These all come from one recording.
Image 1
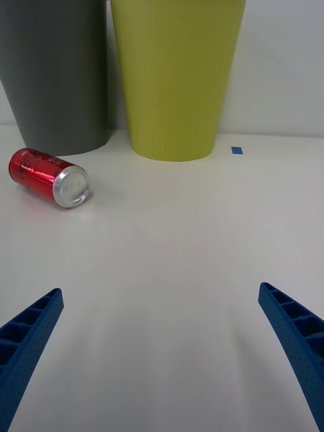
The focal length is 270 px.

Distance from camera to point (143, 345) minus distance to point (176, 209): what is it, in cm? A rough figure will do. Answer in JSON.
{"estimate_cm": -14}

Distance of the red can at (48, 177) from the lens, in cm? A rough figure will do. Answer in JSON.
{"estimate_cm": 30}

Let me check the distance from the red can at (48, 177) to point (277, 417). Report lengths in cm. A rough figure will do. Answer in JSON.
{"estimate_cm": 29}

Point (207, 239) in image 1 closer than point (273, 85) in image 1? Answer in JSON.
{"estimate": true}

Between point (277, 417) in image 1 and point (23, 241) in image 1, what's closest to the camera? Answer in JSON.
{"estimate": "point (277, 417) in image 1"}

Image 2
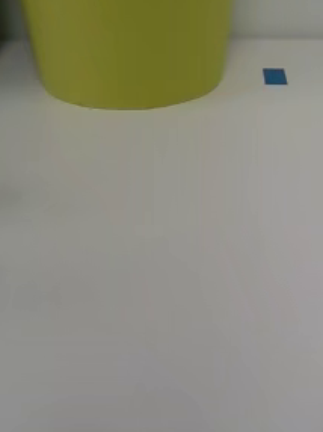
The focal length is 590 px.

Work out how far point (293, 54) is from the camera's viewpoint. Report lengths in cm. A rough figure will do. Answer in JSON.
{"estimate_cm": 56}

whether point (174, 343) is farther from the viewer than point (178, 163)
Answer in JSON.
{"estimate": false}

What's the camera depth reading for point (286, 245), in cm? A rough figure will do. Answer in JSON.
{"estimate_cm": 31}

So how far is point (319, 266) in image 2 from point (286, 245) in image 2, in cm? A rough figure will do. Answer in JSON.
{"estimate_cm": 2}

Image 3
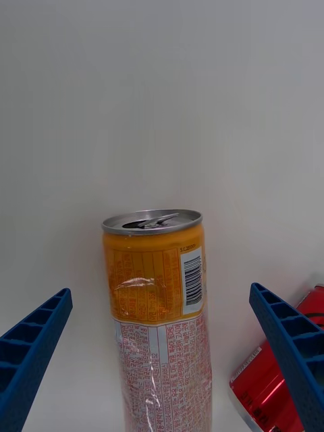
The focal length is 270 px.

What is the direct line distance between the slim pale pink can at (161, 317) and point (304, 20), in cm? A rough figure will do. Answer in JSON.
{"estimate_cm": 21}

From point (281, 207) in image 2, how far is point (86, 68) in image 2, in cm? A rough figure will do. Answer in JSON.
{"estimate_cm": 19}

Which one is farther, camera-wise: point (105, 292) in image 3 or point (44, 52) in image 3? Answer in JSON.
{"estimate": "point (105, 292) in image 3"}

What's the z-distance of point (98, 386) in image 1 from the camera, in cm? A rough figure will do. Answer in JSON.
{"estimate_cm": 16}

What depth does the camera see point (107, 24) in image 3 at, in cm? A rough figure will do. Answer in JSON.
{"estimate_cm": 14}

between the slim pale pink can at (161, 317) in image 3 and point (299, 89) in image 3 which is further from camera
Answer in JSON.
{"estimate": "point (299, 89) in image 3"}

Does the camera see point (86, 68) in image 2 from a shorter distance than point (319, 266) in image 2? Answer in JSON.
{"estimate": false}

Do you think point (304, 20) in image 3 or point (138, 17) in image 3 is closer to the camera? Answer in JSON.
{"estimate": "point (138, 17) in image 3"}

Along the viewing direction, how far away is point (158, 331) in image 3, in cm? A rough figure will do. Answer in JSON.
{"estimate_cm": 12}

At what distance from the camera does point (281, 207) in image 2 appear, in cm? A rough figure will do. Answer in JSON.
{"estimate_cm": 34}

